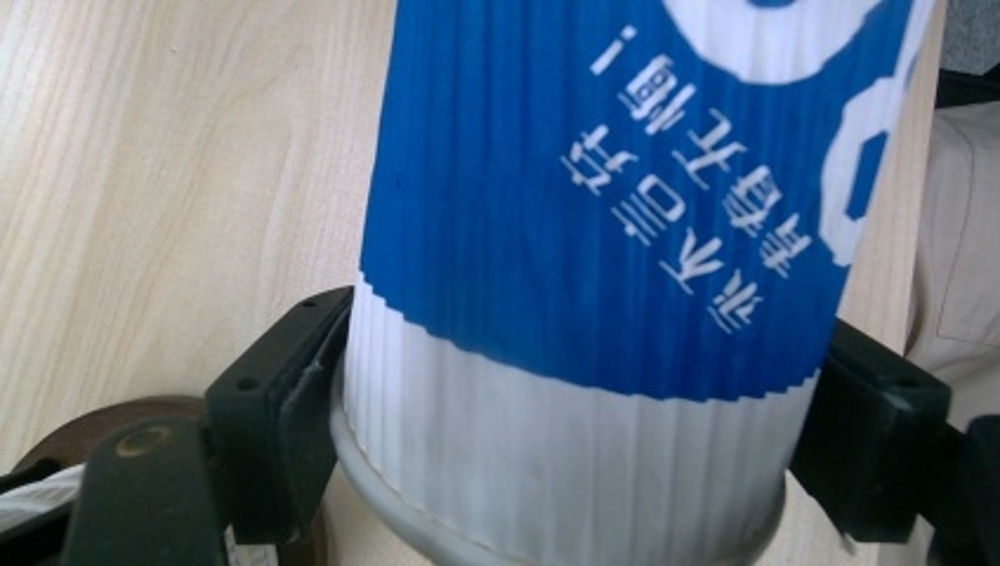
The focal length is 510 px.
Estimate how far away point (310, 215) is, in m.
0.181
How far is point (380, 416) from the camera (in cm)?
6.3
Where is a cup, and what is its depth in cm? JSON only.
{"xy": [614, 237], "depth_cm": 4.7}
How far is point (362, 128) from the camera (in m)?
0.184
